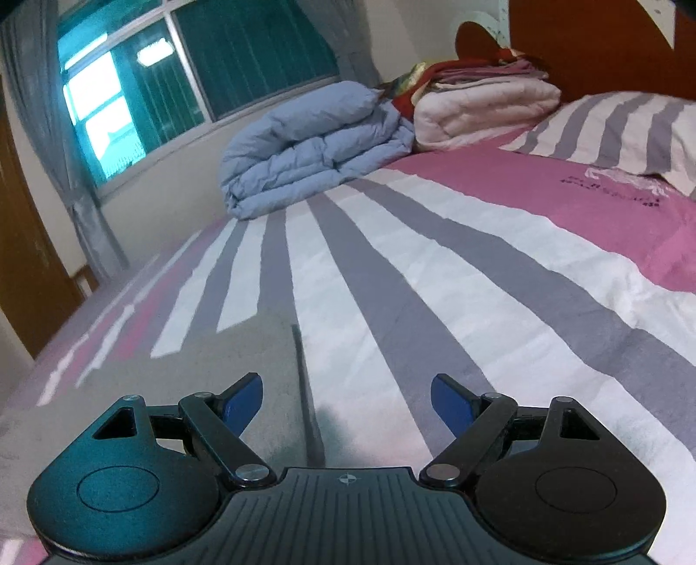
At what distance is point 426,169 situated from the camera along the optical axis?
1.978 feet

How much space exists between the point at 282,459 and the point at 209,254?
1.906 feet

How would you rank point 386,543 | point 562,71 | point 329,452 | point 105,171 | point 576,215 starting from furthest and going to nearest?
point 105,171, point 562,71, point 576,215, point 329,452, point 386,543

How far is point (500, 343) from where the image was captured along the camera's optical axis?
0.181 meters

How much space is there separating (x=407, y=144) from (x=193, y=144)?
1229 mm

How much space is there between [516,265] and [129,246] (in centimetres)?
188.2

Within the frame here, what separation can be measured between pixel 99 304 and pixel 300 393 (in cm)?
101.0

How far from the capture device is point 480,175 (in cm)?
47.2

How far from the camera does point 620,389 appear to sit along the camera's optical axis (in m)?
0.118

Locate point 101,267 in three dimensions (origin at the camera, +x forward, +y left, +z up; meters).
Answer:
(1.385, 1.341, 0.184)

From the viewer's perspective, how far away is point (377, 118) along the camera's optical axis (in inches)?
30.13

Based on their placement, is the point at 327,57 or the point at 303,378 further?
the point at 327,57

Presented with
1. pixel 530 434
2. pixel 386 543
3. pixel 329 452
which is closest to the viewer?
pixel 386 543

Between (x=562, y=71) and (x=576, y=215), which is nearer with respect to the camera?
(x=576, y=215)

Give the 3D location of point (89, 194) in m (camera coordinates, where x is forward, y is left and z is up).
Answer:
(1.298, 1.431, 0.595)

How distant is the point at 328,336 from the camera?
254 millimetres

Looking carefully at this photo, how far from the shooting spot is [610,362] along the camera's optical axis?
0.133 metres

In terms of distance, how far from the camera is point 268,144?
754 millimetres

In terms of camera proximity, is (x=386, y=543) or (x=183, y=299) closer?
(x=386, y=543)

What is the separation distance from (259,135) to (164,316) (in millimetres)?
537

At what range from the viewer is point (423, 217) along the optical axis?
39.3 centimetres

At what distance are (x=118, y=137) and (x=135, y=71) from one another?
0.412m

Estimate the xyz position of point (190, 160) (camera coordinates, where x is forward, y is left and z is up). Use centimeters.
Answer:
(144.9, 83.2, 74.7)
